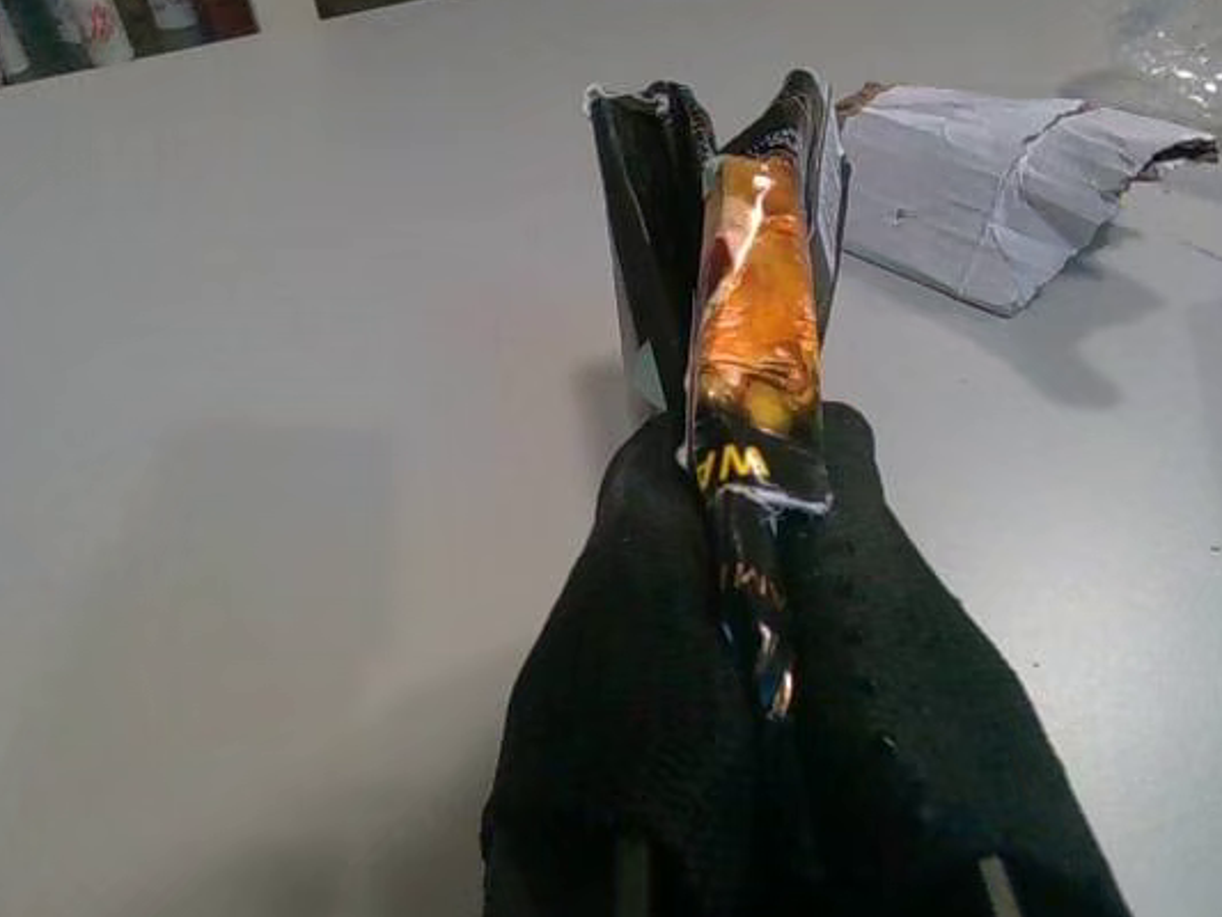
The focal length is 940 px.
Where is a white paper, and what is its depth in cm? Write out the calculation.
Location: (980, 191)
Edge pixels: (1015, 311), (1032, 99)
Apparent size = sqrt((1032 - 1015)**2 + (311 - 99)**2) = 213 px
True size ~ 5.5 cm
Distance from the camera = focal length * true size / apparent size = 940 * 5.5 / 213 = 24.3 cm
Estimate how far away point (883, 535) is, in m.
0.07
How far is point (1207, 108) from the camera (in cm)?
31.5
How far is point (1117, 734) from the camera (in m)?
0.15
